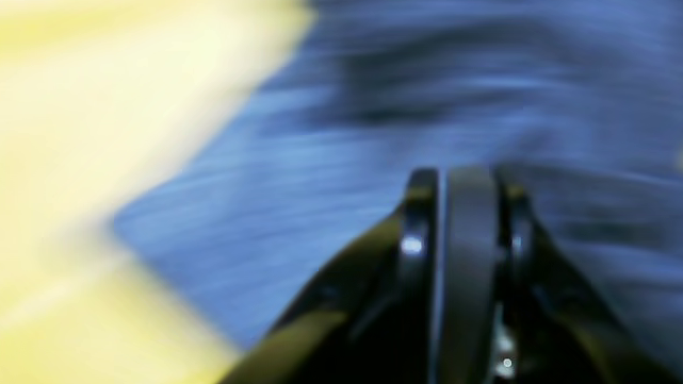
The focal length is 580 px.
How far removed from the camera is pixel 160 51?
0.253 m

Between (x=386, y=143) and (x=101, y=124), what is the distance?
0.347 feet

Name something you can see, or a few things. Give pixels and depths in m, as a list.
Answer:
- T-shirt [584,53]: 0.222 m

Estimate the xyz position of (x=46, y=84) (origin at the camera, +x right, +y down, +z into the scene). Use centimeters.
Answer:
(-10.7, -3.9, 24.9)

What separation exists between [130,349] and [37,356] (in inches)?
1.11

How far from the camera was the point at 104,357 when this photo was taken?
0.679 ft

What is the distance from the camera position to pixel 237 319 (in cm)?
20.7

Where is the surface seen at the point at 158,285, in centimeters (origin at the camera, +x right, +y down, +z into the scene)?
(-6.1, 3.3, 21.5)

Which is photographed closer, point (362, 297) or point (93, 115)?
point (362, 297)

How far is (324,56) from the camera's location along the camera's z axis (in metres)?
0.243

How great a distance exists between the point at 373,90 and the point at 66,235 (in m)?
0.119

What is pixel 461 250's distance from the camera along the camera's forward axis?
9.4 cm

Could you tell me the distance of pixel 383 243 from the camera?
0.097 m

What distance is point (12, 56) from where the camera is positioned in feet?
0.834

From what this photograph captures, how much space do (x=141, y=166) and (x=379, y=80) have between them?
9.3cm

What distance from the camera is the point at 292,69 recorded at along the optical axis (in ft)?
0.802
